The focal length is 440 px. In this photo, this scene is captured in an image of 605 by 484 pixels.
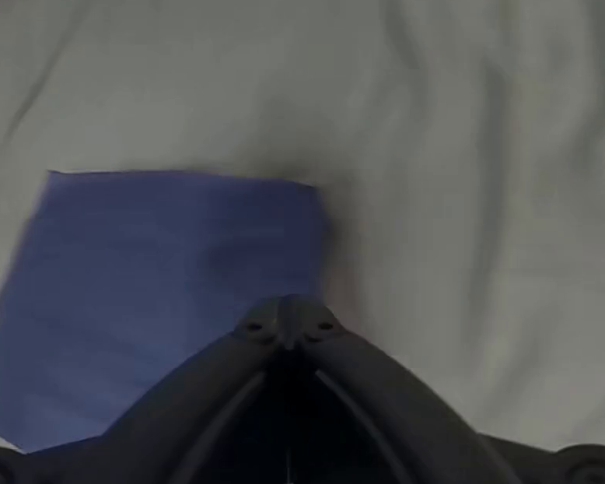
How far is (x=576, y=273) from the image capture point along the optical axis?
0.205 meters

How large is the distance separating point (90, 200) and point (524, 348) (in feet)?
0.991

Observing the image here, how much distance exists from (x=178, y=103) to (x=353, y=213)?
17.8 cm

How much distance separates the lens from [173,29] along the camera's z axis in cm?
37.2

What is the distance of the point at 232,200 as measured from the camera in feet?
0.870

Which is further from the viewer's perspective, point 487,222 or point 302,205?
point 302,205

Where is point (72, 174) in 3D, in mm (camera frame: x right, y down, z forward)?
(-195, -49, 341)

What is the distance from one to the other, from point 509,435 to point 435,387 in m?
0.045

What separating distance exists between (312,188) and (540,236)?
0.437 feet

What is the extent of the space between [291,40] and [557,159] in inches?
8.46

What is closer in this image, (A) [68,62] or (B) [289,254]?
(B) [289,254]

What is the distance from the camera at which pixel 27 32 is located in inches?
19.22

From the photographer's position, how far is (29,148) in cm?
38.3

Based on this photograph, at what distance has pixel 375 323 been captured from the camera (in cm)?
23.3

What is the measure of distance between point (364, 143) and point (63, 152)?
0.273 meters

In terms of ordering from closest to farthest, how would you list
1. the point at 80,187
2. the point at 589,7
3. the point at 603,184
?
1. the point at 603,184
2. the point at 589,7
3. the point at 80,187

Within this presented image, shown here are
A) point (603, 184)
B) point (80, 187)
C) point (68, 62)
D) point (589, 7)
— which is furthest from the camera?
point (68, 62)

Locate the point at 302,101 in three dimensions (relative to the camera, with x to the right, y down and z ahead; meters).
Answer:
(0.001, -0.096, 0.295)

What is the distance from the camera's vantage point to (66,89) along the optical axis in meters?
0.397

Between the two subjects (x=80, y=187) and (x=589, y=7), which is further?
(x=80, y=187)

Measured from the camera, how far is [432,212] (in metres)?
0.242

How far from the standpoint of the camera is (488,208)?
0.231 meters

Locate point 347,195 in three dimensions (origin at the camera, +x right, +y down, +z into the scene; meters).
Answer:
(0.027, -0.027, 0.262)
